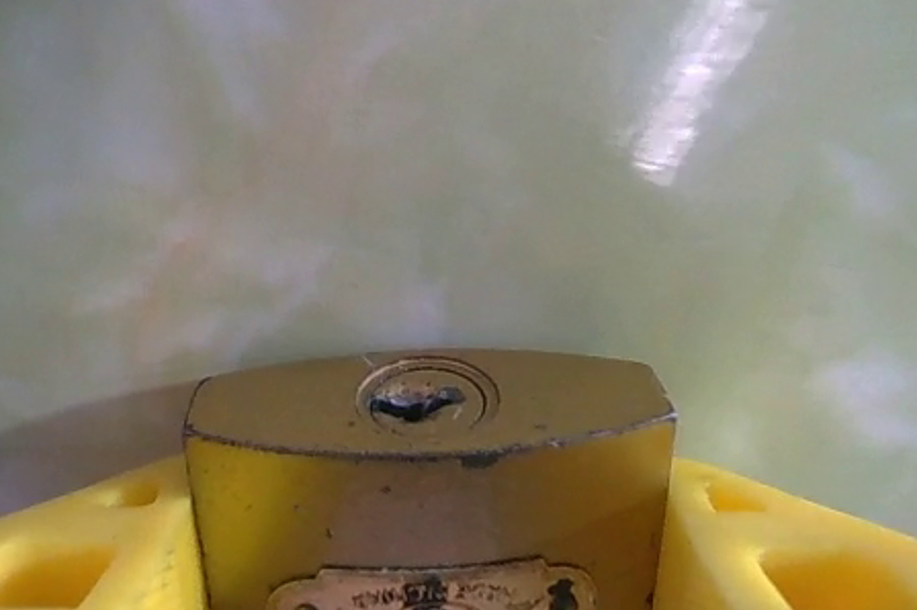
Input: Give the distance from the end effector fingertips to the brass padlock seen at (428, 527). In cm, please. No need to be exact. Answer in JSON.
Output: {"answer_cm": 2}
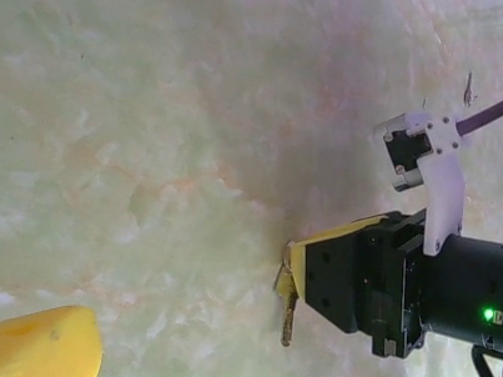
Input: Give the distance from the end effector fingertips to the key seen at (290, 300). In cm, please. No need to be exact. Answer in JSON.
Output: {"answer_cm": 25}
